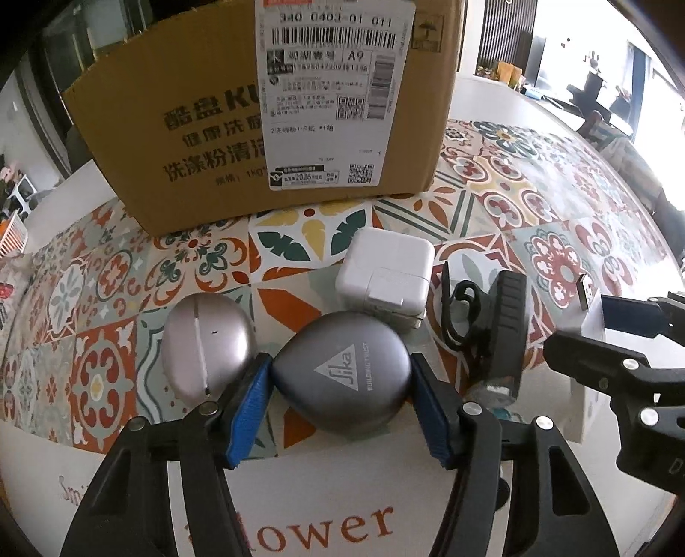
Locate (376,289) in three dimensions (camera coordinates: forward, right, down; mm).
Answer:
(121, 17, -1)

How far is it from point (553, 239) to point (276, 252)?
9.02 inches

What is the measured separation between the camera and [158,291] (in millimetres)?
159

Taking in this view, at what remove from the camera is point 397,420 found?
118 mm

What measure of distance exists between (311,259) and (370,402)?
3.91 inches

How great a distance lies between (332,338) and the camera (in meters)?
0.11

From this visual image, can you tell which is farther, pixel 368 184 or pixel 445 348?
pixel 368 184

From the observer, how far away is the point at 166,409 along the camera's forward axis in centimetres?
12.1

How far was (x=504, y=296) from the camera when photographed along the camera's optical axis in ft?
0.39

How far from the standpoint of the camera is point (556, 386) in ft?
0.38

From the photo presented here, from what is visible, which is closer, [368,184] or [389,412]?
[389,412]

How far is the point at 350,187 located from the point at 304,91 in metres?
0.08

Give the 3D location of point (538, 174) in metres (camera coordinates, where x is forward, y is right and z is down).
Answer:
(0.218, 0.231, -0.136)

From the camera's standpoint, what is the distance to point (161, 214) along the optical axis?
158 millimetres

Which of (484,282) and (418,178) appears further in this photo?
(418,178)

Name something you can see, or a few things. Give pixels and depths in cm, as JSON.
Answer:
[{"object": "white power adapter", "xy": [385, 270], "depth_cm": 12.6}, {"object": "black strap-like gadget", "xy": [505, 325], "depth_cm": 11.0}, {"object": "dark grey pebble-shaped case", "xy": [342, 377], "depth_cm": 9.9}, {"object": "white worktop", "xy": [492, 98], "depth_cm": 35.0}, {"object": "lighter silver case", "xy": [205, 347], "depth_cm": 11.0}, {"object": "cardboard box", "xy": [180, 120], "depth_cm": 10.3}]

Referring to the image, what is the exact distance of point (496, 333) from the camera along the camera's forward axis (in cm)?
11.0

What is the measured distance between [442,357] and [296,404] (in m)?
0.08
